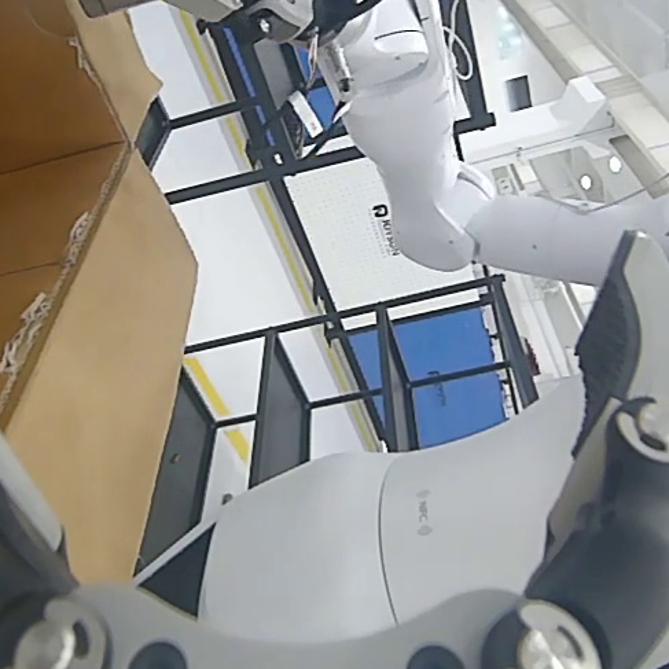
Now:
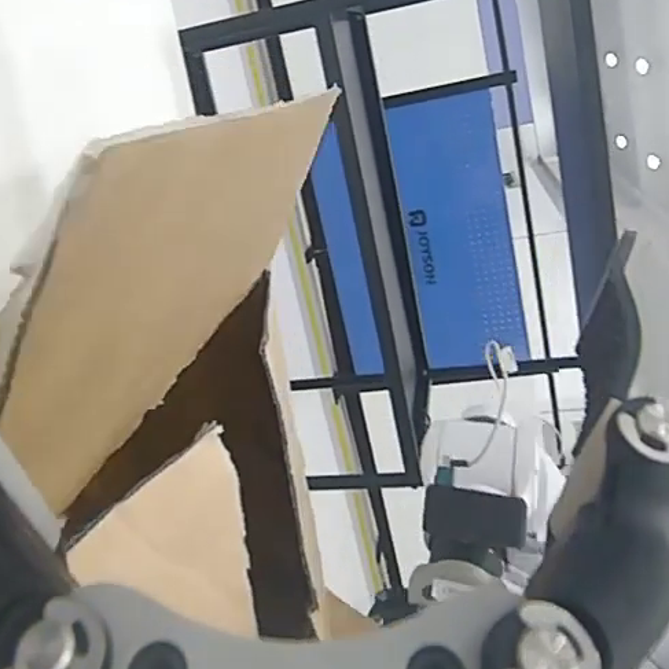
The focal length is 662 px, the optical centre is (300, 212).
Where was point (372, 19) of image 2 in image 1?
out of view
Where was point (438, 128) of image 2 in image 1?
out of view
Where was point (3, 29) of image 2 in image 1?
out of view
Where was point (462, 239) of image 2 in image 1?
out of view
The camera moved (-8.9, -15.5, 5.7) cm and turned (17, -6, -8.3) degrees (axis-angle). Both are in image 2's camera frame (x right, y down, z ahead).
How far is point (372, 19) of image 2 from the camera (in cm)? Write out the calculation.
Same point in image 1: out of view, so can't triangulate
Depth by eye ~ 296.7 cm
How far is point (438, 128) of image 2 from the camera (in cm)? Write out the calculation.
Same point in image 1: out of view, so can't triangulate
Depth by eye ~ 302.6 cm
